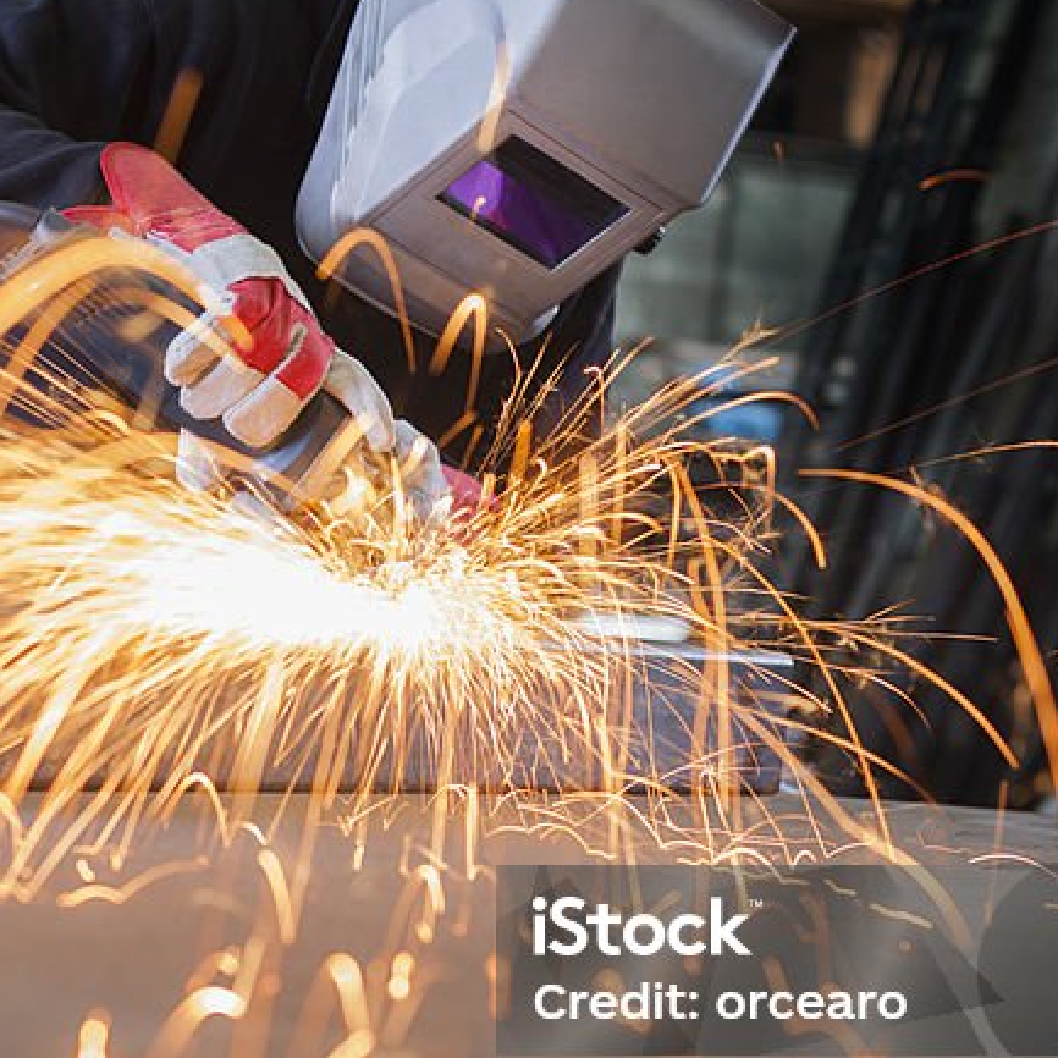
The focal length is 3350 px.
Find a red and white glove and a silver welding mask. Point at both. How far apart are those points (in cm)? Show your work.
Red and white glove: at (252, 331), depth ≈ 173.4 cm
Silver welding mask: at (526, 103), depth ≈ 181.0 cm
Difference across the image ≈ 19.6 cm
Depth difference = 181.0 - 173.4 = 7.6 cm
Total distance = sqrt(difference across the image^2 + depth difference^2) = sqrt(19.6^2 + 7.6^2) = 21.0 cm
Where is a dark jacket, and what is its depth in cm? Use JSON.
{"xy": [125, 81], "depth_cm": 213.5}
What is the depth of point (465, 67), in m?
1.83
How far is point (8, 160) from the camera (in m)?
1.90
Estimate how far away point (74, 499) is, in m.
1.96
